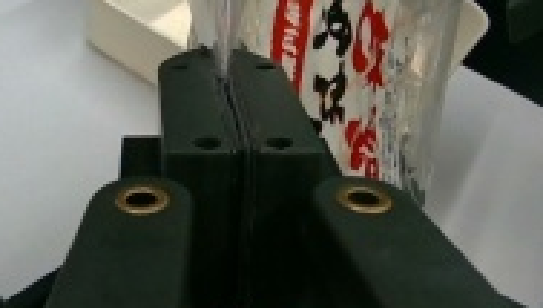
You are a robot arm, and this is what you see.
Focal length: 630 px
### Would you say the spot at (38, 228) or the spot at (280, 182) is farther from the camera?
the spot at (38, 228)

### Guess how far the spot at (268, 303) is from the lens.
about 9.1 cm

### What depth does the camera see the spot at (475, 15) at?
about 41.0 cm

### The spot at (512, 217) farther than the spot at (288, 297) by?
about 34.1 cm

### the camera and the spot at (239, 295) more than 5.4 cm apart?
yes

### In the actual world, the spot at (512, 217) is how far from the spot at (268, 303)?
about 37.4 cm

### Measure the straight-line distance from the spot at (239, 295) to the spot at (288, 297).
about 0.7 cm

